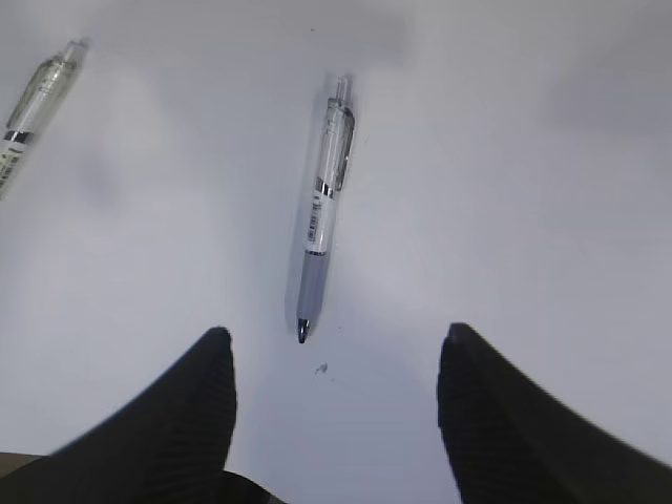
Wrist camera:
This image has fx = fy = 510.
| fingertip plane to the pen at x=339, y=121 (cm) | 17 |
